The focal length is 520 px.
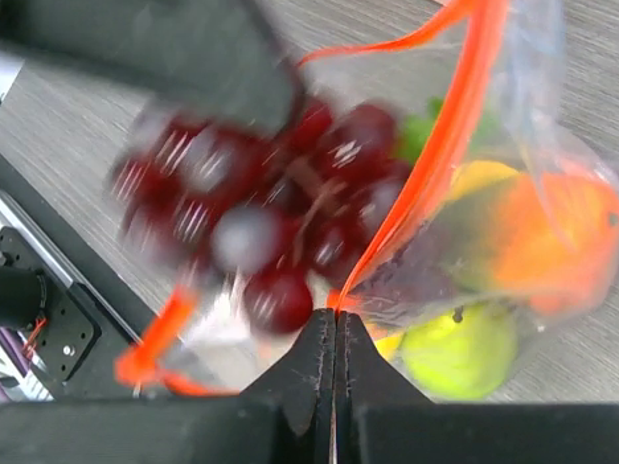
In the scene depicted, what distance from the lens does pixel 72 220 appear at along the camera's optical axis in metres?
0.57

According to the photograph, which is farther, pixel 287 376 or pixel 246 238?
pixel 246 238

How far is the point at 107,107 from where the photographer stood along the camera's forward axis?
0.58 meters

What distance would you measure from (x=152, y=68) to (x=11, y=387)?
21.72 inches

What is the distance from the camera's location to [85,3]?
12.9cm

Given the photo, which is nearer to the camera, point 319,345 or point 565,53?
point 319,345

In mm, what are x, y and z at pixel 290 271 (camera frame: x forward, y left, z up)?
(147, 5, -11)

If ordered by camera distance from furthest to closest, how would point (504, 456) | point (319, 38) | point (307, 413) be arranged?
point (319, 38), point (307, 413), point (504, 456)

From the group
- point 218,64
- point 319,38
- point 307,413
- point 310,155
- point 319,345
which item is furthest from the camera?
point 319,38

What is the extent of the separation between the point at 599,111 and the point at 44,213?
1.831 feet

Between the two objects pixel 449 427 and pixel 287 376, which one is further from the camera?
pixel 287 376

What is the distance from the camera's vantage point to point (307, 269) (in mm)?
150

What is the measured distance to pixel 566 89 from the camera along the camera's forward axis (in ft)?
1.17

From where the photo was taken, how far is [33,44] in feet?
0.44

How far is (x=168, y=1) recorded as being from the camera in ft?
0.41

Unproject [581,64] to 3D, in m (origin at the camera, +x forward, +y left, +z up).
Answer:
(0.355, -0.190, 0.118)

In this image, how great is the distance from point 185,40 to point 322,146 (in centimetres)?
4.6

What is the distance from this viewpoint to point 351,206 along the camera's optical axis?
0.15 metres

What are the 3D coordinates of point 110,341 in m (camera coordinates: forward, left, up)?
(0.509, 0.192, -0.107)

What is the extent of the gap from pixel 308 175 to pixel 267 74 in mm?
32

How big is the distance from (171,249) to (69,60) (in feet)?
0.18

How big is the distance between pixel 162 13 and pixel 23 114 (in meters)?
0.61

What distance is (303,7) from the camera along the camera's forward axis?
18.82 inches
